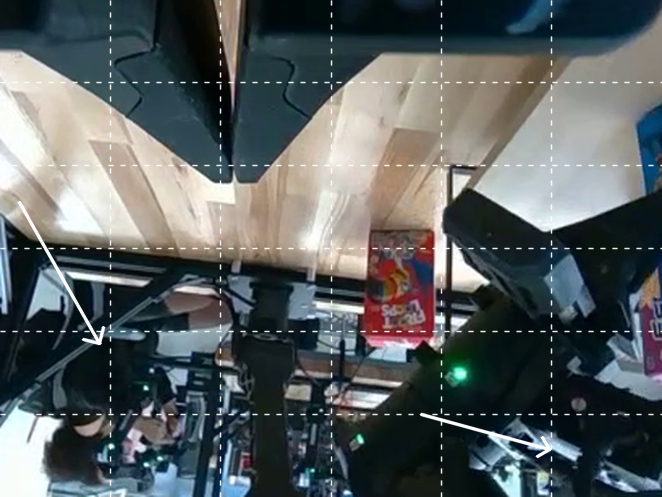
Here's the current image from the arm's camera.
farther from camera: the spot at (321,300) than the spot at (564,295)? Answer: Yep
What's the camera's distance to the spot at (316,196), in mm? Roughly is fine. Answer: Approximately 536 mm
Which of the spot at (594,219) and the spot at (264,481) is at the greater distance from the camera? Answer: The spot at (264,481)
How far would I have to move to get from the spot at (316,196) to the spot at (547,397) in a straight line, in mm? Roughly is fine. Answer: Approximately 332 mm
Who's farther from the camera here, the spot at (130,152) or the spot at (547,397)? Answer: The spot at (130,152)
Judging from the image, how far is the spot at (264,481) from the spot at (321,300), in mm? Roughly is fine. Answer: Approximately 339 mm
